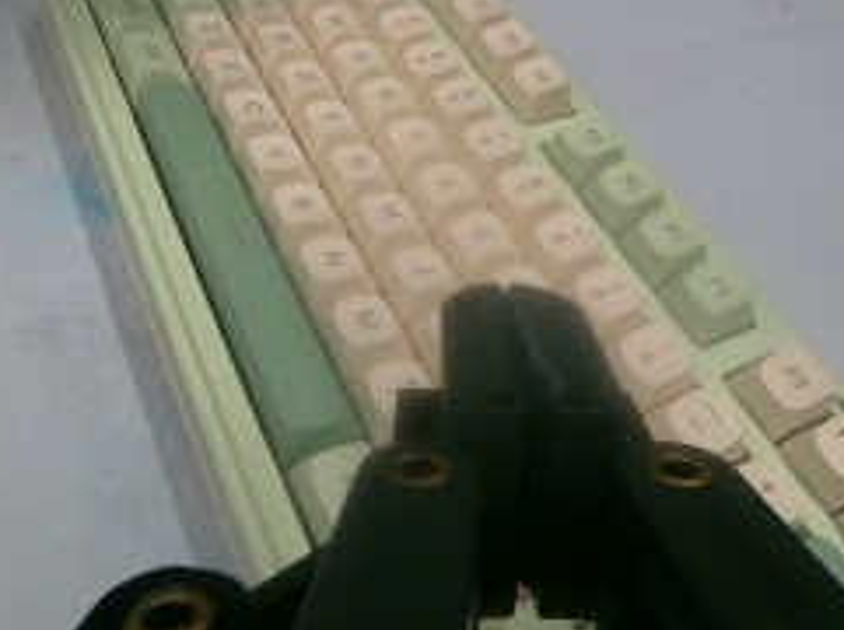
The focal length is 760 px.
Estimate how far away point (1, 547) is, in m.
0.153
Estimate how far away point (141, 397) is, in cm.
17.9
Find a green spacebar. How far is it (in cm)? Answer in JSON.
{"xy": [299, 397], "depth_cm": 15.6}
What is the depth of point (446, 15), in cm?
24.6
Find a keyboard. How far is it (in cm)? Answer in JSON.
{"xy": [365, 159], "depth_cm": 20.0}
